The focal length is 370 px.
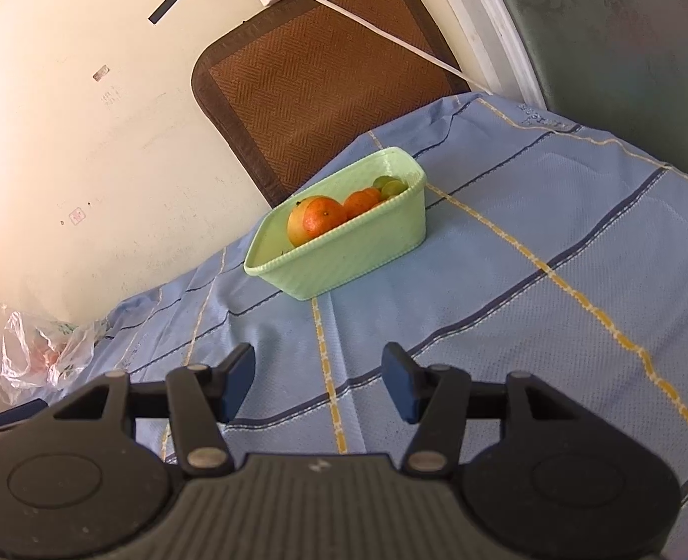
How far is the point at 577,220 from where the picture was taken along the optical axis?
0.735 feet

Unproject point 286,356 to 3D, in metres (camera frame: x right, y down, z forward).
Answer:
(-0.044, 0.059, 0.278)

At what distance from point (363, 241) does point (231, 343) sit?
14.9 centimetres

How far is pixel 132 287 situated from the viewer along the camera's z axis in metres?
0.630

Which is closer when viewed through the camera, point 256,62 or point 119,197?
point 256,62

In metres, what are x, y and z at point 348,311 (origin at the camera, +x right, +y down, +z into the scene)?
(0.004, 0.024, 0.283)

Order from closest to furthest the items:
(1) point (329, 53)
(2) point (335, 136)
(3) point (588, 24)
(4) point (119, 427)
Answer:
(4) point (119, 427), (3) point (588, 24), (1) point (329, 53), (2) point (335, 136)

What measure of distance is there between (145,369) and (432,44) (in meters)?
0.623

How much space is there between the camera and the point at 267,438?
21.7 centimetres

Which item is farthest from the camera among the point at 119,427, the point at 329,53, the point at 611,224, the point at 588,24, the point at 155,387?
the point at 329,53

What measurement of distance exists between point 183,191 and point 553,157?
0.538 m

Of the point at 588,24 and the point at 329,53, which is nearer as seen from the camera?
the point at 588,24

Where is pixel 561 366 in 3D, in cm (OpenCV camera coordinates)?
(10.8, 4.3, 15.9)

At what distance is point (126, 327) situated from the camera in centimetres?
55.5

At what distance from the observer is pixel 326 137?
54.5 cm

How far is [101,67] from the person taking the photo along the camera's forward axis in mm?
438

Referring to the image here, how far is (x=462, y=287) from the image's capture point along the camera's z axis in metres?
0.241

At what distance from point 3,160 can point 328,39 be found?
64.2 cm

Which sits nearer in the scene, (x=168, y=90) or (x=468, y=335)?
(x=468, y=335)

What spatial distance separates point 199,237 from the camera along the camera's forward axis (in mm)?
608

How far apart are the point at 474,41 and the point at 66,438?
0.674 metres

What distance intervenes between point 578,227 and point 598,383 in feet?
0.401

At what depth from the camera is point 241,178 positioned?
0.572 m
